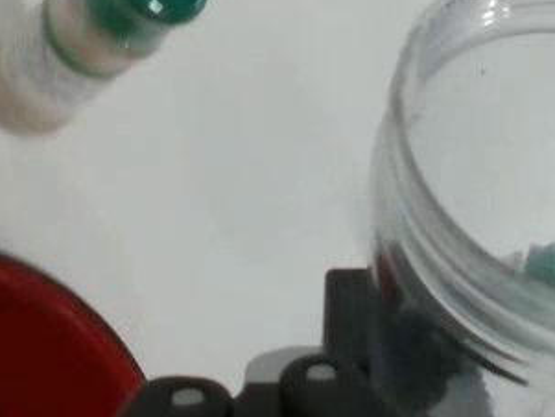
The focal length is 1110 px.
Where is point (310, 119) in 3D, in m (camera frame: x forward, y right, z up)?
(0.512, 0.015, 0.041)

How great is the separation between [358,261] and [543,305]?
1.181ft

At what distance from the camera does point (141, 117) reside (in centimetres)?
45.7

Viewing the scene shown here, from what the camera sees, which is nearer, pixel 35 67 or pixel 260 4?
pixel 35 67

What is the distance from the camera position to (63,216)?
0.424 meters

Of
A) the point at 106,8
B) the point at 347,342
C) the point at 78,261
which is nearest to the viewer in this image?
the point at 347,342

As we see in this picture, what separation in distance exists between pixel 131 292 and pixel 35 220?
0.149 ft

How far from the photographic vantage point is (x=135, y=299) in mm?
432

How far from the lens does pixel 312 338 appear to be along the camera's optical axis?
47.6 cm

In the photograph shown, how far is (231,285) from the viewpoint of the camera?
460 mm

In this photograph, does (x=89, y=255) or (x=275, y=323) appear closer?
(x=89, y=255)

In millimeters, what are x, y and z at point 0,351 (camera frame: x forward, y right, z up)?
(363, -87, -45)

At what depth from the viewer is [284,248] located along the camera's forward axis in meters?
0.482

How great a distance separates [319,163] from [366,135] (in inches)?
1.40

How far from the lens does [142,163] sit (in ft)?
1.481

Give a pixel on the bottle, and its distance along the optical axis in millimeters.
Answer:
(96, 21), 359 millimeters

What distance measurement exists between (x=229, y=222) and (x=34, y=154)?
8.7cm

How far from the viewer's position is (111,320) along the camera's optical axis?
0.424m
